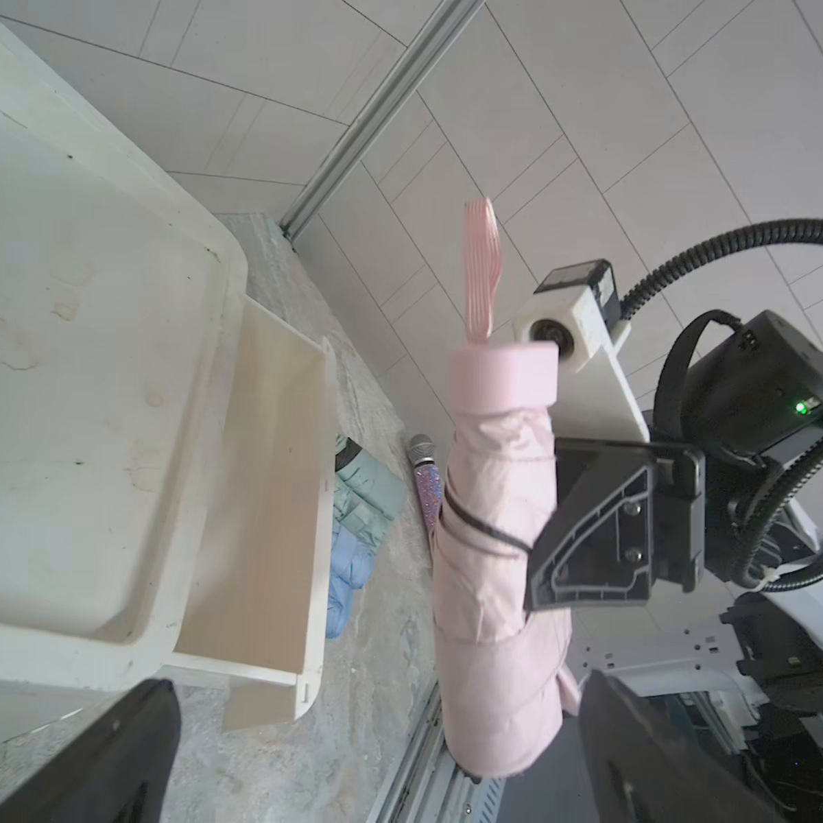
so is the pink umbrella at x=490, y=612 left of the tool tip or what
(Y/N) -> N
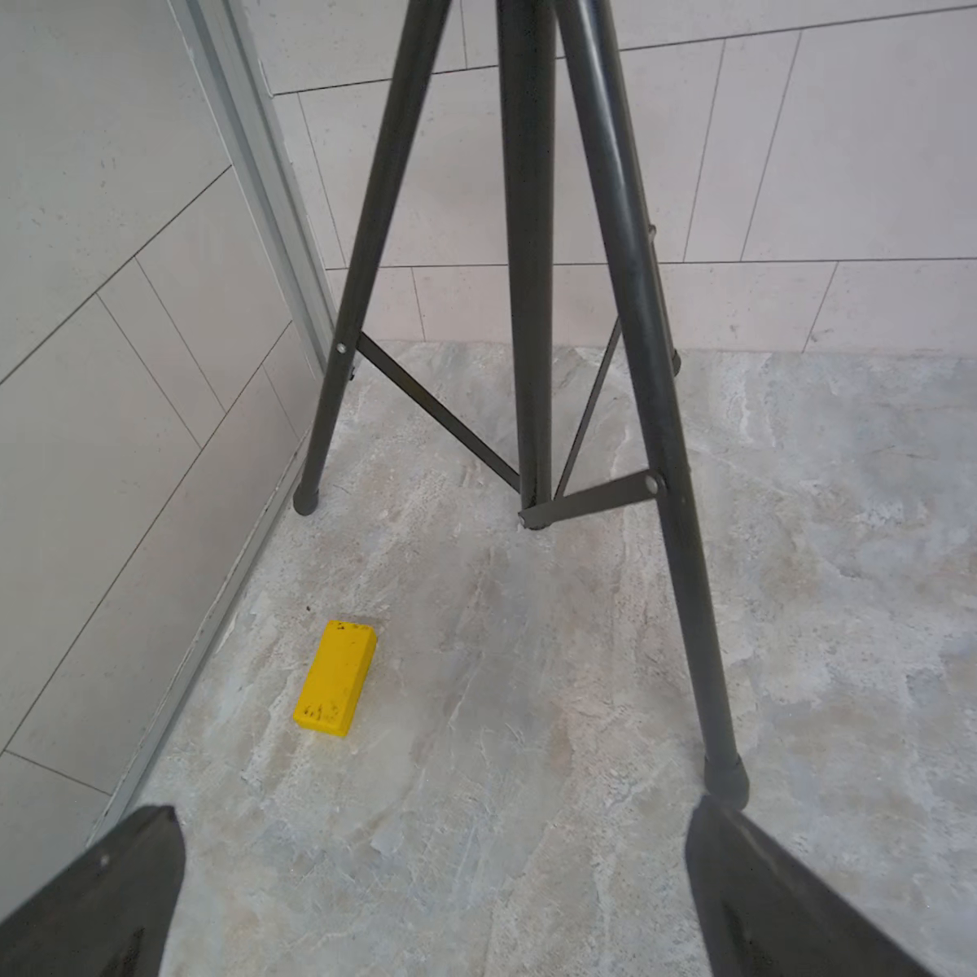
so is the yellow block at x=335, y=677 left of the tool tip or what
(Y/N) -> Y
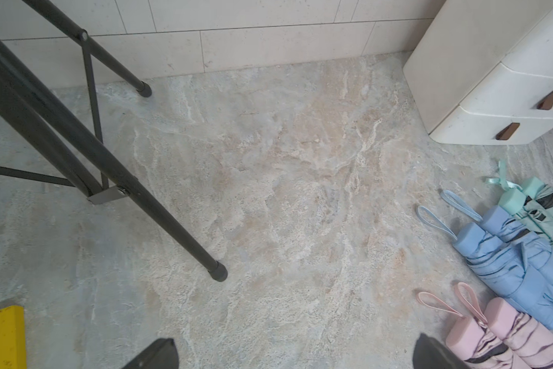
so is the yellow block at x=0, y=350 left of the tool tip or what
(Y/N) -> Y
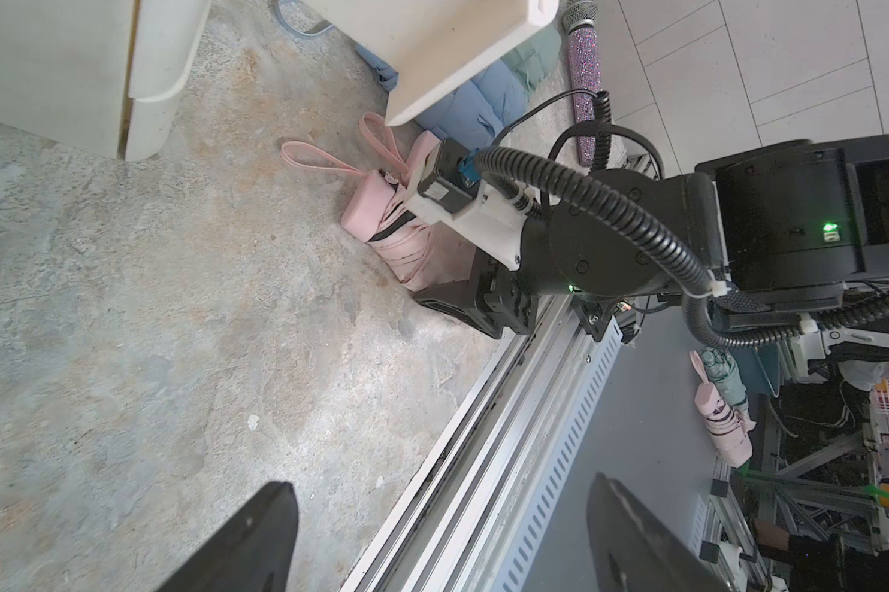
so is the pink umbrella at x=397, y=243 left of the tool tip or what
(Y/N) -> Y
